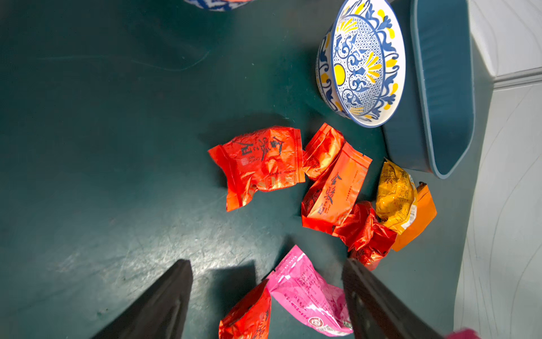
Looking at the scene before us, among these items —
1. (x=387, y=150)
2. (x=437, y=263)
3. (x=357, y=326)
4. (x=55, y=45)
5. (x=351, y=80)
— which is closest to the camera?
(x=357, y=326)

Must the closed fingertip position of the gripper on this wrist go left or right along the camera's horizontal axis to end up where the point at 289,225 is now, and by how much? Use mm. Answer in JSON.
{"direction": "right", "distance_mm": 23}

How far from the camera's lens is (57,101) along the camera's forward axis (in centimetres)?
12.0

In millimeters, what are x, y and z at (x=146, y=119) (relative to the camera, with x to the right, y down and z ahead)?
(-93, -33, 144)

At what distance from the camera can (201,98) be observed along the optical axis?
0.531ft

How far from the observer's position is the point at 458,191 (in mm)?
482

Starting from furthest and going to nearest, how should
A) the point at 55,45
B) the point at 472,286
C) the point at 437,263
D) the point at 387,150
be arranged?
1. the point at 472,286
2. the point at 437,263
3. the point at 387,150
4. the point at 55,45

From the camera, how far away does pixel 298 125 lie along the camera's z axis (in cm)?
21.4

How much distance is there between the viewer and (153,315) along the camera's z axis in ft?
0.214

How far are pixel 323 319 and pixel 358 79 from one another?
26.0 centimetres

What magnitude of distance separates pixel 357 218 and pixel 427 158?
0.119m

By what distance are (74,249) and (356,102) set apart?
29.0cm

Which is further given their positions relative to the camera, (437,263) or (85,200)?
(437,263)

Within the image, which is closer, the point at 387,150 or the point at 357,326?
the point at 357,326

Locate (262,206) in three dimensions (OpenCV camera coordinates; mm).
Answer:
(-7, 41, 199)

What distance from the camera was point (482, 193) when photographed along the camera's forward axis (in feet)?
1.803

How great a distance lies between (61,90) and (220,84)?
0.104m

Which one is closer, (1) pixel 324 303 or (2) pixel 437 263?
(1) pixel 324 303

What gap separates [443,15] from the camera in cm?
29.6

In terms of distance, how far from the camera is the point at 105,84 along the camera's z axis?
0.130m

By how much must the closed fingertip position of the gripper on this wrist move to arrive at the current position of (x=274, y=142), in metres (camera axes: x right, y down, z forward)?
(0.005, -0.070, 0.080)

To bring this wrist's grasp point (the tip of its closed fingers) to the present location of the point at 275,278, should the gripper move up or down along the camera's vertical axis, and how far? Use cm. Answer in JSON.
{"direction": "down", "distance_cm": 6.4}

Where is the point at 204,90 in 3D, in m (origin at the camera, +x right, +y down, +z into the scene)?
(-0.055, -0.060, 0.163)

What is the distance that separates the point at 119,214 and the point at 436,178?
54.1 centimetres

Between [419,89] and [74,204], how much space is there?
1.086 ft

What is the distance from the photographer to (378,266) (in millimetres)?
316

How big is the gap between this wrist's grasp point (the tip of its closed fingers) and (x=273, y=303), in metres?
0.155
